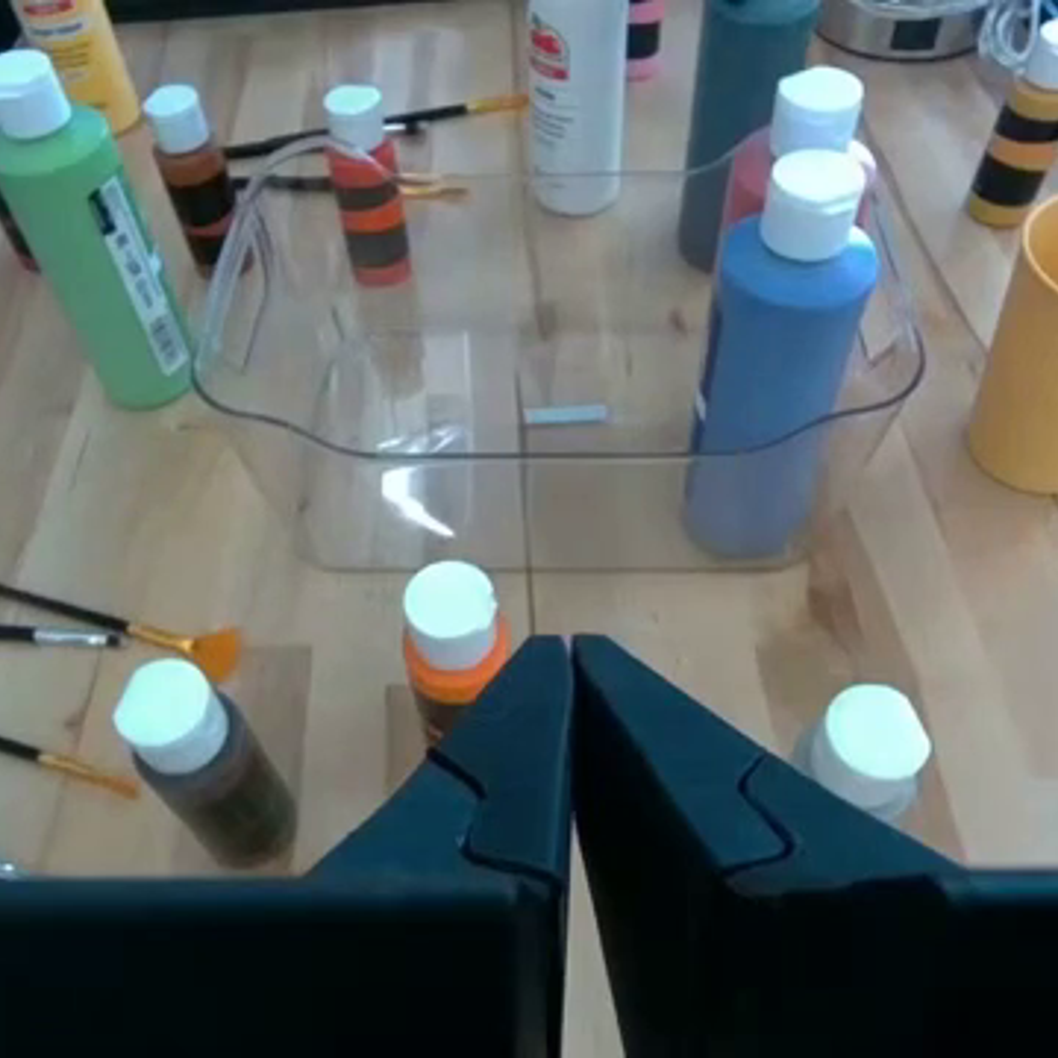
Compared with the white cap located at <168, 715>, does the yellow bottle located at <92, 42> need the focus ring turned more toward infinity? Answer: yes
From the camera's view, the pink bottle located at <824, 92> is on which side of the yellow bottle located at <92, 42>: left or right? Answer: right
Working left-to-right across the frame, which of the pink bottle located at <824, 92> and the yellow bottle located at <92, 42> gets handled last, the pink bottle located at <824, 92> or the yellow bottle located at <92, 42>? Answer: the pink bottle
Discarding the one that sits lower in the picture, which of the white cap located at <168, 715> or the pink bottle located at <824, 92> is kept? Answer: the pink bottle
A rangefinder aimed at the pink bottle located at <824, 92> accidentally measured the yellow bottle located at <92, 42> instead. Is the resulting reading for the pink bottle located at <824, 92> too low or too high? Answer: too high
